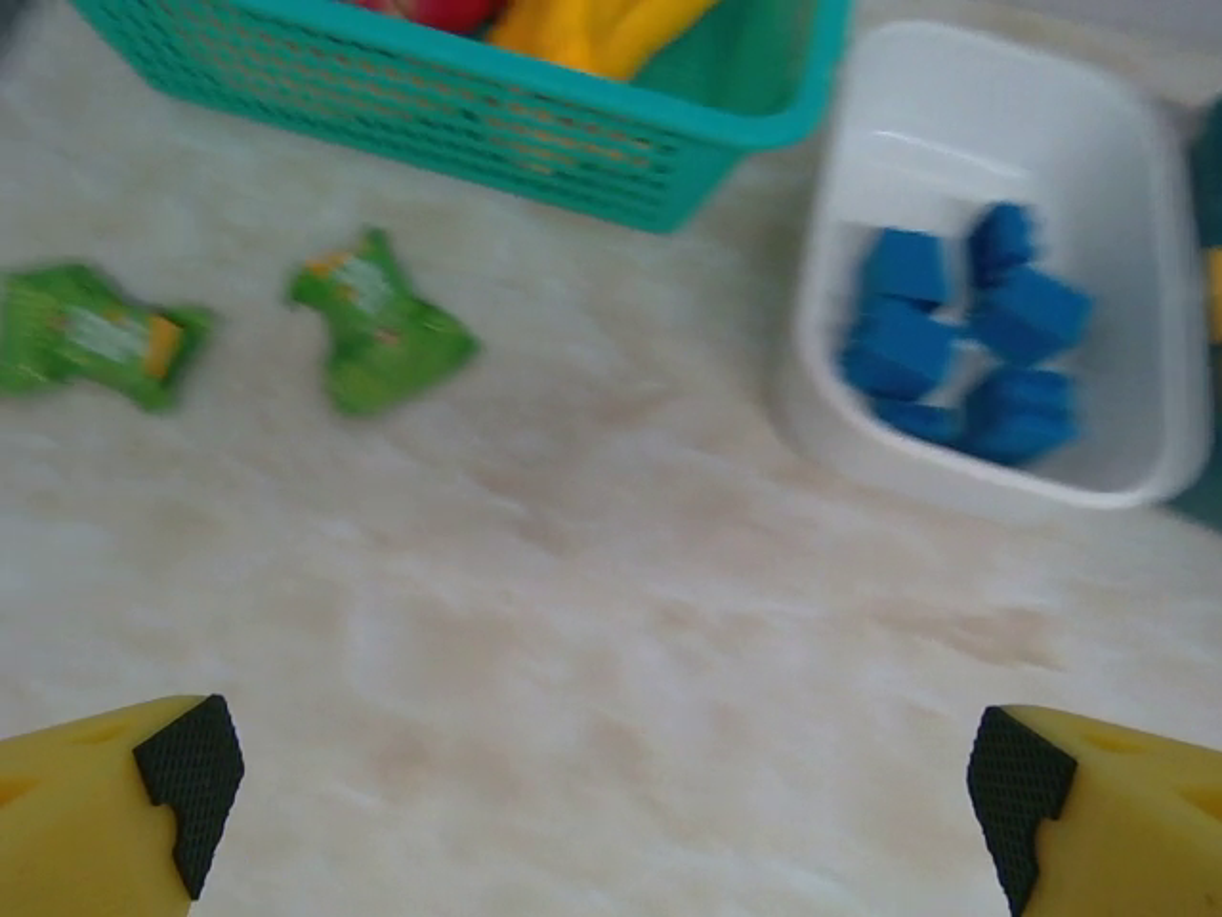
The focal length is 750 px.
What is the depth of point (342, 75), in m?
0.313
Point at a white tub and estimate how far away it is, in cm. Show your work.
Pixel: (821, 413)
Endpoints: (808, 232), (1207, 327)
Apparent size = sqrt((1207 - 808)^2 + (327 - 232)^2) = 410 px
Actual size ≈ 17.7 cm
Distance = focal length * actual size / apparent size = 750 * 17.7 / 410 = 32.4 cm
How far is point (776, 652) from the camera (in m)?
0.307
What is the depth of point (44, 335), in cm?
30.1
